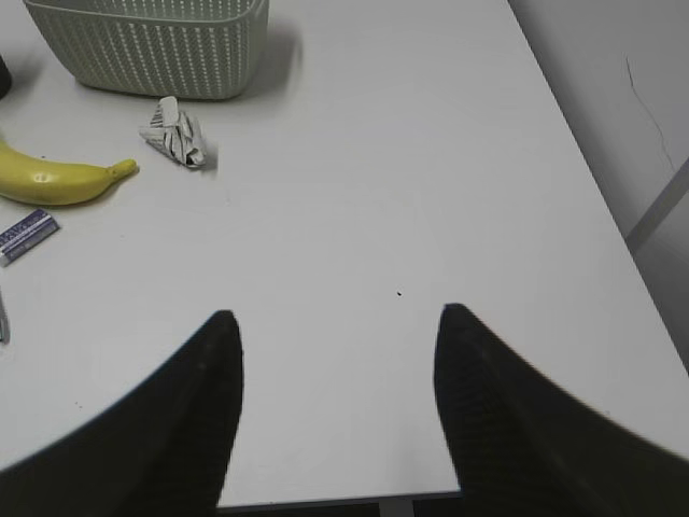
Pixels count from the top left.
Which way should the basket at (190, 49) slide to get farther from the centre of the photo, right or left? -> Left
Which direction, left or right, do you sweep the banana to get it farther from the gripper, as the camera sees it? -> Left
In the picture, is moving to the basket at (190, 49) from the centre a move away from or towards the right edge? -> Away from
Swiping the banana toward the gripper: right or left, from the camera's view? -> Right
